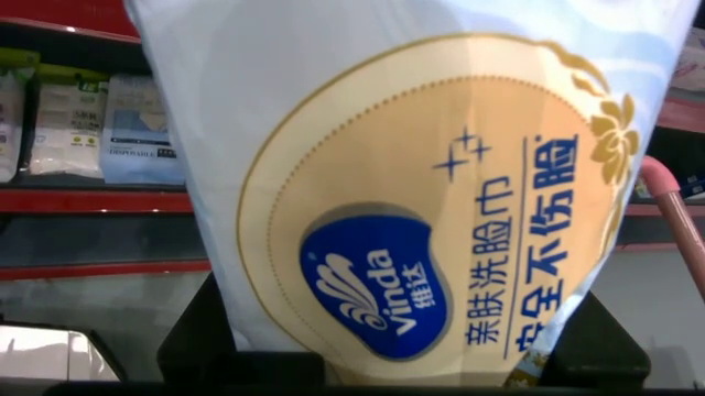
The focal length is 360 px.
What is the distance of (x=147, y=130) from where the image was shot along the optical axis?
585mm

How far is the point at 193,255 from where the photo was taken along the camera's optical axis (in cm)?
95.2

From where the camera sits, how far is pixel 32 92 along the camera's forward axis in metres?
0.57

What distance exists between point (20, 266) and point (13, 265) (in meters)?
0.02

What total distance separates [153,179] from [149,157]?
0.121ft

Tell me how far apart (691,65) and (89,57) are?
0.91 meters

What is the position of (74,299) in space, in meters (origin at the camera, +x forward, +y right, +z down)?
(0.857, -0.672, 0.245)

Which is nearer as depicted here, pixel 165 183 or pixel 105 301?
pixel 165 183

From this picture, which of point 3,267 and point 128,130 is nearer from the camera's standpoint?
point 128,130

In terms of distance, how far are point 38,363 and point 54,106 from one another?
53.1 centimetres

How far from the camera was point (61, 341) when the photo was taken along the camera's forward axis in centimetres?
73.8

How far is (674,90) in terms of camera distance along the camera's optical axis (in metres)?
0.47

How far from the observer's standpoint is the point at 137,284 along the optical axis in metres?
0.92

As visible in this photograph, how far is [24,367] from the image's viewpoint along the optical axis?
27.95 inches

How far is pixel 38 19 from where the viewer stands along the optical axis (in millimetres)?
251

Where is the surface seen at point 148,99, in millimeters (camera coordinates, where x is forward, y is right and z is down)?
(605, -347, -171)

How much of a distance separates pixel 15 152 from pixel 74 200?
0.340 ft

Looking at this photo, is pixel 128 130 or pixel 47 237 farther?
pixel 47 237

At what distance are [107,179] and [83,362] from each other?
1.459 ft

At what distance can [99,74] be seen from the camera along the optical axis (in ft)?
2.04

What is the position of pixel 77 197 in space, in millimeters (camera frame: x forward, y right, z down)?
(564, -436, -3)
